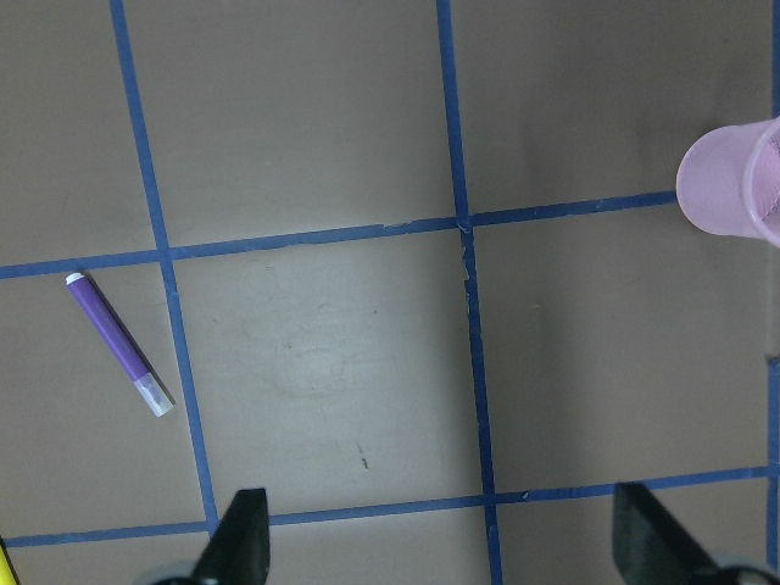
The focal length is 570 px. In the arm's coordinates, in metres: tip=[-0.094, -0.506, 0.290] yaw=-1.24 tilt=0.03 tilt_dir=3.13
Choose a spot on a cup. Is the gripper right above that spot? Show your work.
Cup: at (729, 171)
Where the gripper would land: (414, 313)
Gap right in the picture ≈ 0.199 m
Gap up in the picture ≈ 0.102 m
Picture right, in the arm's axes = (cos(yaw), sin(yaw)) = (cos(-1.24), sin(-1.24)) = (0.325, -0.946)
Picture up, in the arm's axes = (-sin(yaw), cos(yaw)) = (0.946, 0.325)
Move = gap right × picture right + gap up × picture up = 0.199 × (0.325, -0.946) + 0.102 × (0.946, 0.325) = (0.161, -0.155) m
Target = tip + move = (-0.094, -0.506) + (0.161, -0.155) = (0.067, -0.661) m
Distance to move = √(0.161² + (-0.155)²) = 0.223 m
Lined up (within 0.02 m)? 0.223 ≥ 0.02, so no
